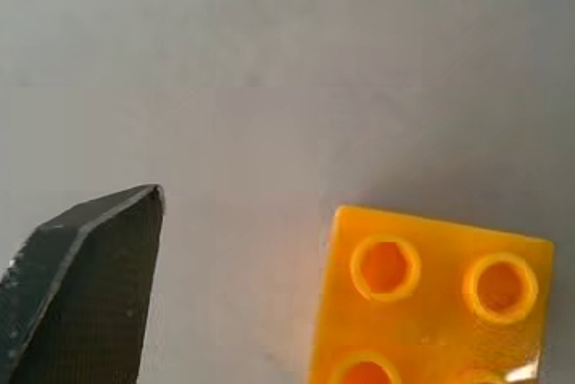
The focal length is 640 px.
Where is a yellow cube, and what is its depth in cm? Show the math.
Pixel: (430, 334)
Edge pixels: (315, 316), (541, 356)
Size in the image = sqrt((541 - 315)^2 + (356 - 316)^2) = 230 px
True size: about 3.5 cm
Distance = focal length * true size / size in the image = 640 * 3.5 / 230 = 9.7 cm
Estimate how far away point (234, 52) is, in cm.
13.3
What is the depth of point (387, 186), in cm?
12.5
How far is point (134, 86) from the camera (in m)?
0.13
